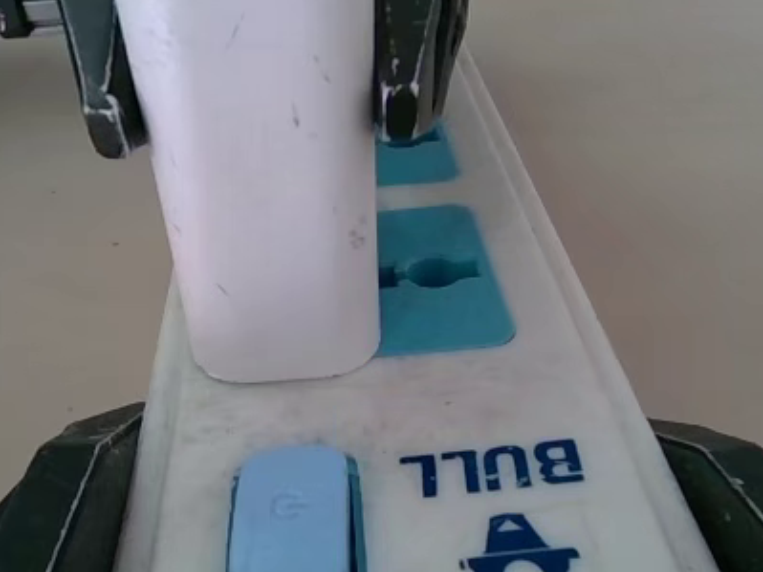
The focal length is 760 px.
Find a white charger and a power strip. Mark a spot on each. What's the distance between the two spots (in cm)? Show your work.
White charger: pixel (268, 169), depth ≈ 7.3 cm
Power strip: pixel (486, 532), depth ≈ 7.1 cm
Offset across the image ≈ 4.0 cm
Depth offset = 7.3 - 7.1 = 0.2 cm
Distance = √(offset across the image² + depth offset²) = √(4.0² + 0.2²) = 4.0 cm
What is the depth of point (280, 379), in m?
0.09
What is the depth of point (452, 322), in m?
0.09
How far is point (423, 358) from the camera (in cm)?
8.9
